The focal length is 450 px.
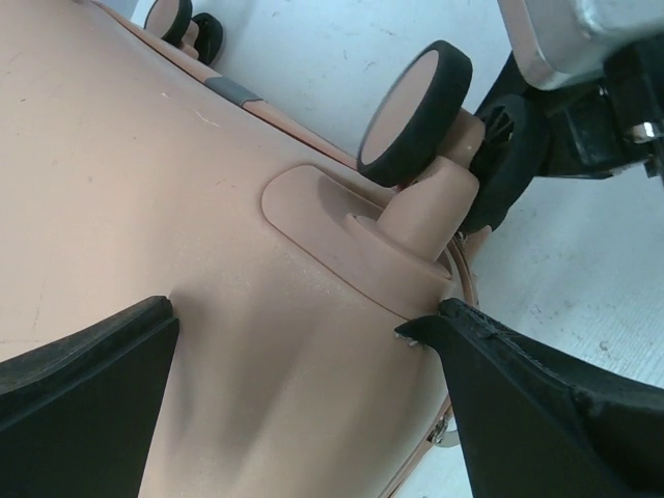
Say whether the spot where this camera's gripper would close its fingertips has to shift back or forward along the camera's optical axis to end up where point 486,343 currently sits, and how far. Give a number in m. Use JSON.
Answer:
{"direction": "back", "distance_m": 0.042}

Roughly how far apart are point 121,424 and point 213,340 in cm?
4.3

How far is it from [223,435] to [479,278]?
0.789ft

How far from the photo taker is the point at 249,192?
0.150 m

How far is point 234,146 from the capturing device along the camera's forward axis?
16.3cm

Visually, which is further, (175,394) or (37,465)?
(175,394)

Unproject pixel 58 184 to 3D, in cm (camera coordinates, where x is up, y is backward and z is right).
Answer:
(2.7, -18.6, -11.6)

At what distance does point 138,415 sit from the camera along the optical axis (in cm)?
11.7

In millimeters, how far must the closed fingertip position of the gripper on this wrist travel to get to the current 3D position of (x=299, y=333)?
13

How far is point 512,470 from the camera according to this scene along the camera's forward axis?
91 millimetres

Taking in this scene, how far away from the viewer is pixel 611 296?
0.303 m

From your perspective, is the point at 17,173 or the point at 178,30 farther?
the point at 178,30

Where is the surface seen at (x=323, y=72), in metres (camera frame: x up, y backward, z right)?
(0.151, -0.385, -0.008)

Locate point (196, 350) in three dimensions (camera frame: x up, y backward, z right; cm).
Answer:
(-3.4, -14.8, -4.5)

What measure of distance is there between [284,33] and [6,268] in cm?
30.5

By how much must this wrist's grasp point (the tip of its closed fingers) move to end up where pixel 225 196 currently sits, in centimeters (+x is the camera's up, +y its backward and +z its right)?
(3.6, -0.2, -2.7)

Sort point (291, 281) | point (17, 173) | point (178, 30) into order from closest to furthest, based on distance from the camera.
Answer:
1. point (291, 281)
2. point (17, 173)
3. point (178, 30)

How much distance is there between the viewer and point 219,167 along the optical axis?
0.157m

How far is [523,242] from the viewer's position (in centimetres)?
32.4

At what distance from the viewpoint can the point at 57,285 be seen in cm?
18.2

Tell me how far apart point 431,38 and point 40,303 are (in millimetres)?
322

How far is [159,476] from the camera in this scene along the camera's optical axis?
15.0 centimetres

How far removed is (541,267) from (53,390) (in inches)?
12.23

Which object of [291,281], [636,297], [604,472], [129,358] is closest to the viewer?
[604,472]

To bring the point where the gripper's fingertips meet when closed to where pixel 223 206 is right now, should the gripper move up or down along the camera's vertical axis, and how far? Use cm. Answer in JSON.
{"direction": "up", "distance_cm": 3.3}

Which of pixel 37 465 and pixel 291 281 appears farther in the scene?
pixel 291 281

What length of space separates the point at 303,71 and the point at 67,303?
0.288m
